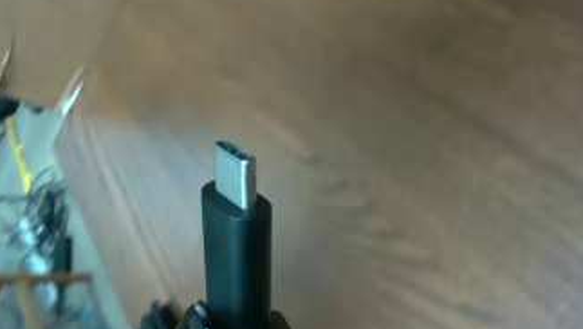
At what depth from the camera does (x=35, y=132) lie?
2940 mm

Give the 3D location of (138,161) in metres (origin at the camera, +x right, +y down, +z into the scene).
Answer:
(-0.173, -0.003, 0.652)

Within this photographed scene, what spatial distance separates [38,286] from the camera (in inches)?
91.22

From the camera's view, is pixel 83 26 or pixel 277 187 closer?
pixel 277 187

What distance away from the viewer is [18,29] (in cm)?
71.5

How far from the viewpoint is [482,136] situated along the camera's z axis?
37.3cm

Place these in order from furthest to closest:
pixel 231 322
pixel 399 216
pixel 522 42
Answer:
pixel 399 216 > pixel 522 42 > pixel 231 322

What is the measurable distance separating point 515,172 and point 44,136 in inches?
111.67

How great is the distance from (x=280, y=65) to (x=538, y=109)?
9.30 inches

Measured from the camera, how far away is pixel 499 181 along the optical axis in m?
0.36

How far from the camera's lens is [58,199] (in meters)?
2.56

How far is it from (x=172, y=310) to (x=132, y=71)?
1.029 feet

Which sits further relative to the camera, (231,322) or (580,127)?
(580,127)

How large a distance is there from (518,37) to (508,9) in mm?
22

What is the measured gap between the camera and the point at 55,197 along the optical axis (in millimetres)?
2588

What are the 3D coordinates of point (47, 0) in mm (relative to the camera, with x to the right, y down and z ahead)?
(-313, -209, 717)

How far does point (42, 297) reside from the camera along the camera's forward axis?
7.581 feet

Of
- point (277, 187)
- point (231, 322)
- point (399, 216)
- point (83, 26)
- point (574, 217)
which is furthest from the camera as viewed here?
point (83, 26)

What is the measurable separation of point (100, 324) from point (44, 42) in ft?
5.30

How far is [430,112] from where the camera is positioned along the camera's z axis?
404mm

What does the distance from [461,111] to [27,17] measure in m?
0.57

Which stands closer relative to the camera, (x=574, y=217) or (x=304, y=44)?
(x=574, y=217)

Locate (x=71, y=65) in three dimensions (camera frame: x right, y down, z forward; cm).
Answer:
(-30.3, -13.5, 77.8)
